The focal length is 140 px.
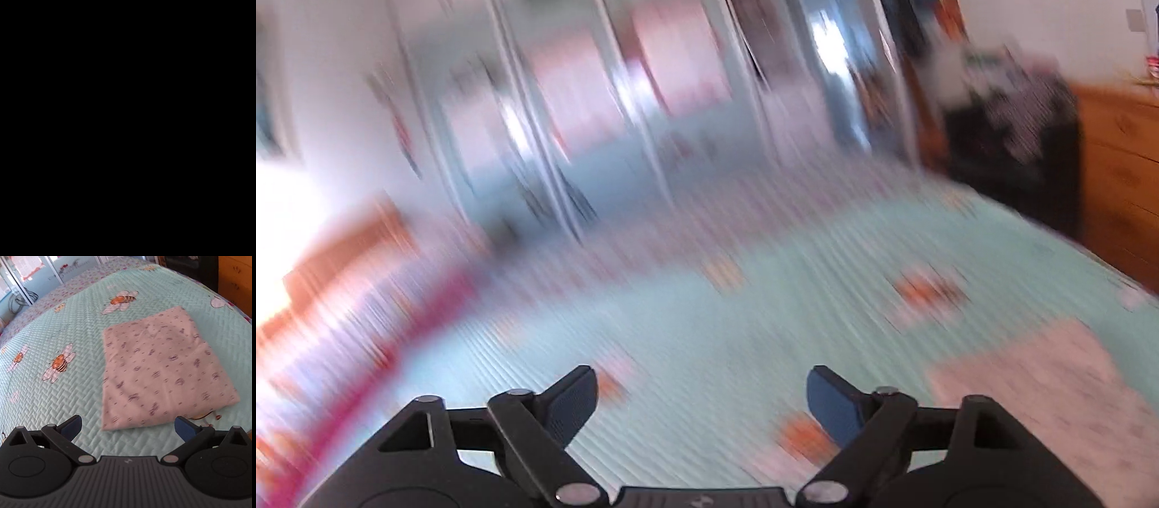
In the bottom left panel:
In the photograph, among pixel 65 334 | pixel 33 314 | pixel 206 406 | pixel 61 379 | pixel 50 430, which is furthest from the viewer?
pixel 33 314

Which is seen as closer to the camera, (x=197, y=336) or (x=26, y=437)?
(x=26, y=437)

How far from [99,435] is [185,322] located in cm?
31.3

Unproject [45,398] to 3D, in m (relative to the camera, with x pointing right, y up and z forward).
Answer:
(-0.213, -0.042, 0.335)

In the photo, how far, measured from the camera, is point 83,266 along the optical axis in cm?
159.9

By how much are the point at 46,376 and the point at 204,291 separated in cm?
59.2

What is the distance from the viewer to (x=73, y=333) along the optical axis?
450 millimetres

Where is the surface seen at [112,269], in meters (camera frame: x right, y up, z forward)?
(-0.111, 0.847, 0.836)

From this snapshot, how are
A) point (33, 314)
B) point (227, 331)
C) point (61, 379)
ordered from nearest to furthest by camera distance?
1. point (227, 331)
2. point (61, 379)
3. point (33, 314)

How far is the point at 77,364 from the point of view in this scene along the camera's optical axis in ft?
1.15

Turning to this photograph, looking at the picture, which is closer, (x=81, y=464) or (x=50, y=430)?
(x=81, y=464)

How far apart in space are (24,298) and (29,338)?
1.92 metres

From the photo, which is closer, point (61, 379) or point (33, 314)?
point (61, 379)

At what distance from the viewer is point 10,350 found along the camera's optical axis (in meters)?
0.67

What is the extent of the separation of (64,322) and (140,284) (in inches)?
14.51

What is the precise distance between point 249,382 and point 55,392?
16.90 inches

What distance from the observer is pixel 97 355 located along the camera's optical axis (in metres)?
0.35

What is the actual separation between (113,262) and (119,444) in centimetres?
143.7

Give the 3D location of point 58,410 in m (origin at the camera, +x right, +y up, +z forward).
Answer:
(-0.151, -0.064, 0.296)

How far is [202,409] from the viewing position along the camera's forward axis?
7.92 inches

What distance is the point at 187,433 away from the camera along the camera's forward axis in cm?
10.0

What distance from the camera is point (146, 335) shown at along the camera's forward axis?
330 millimetres

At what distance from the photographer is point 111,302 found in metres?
0.50
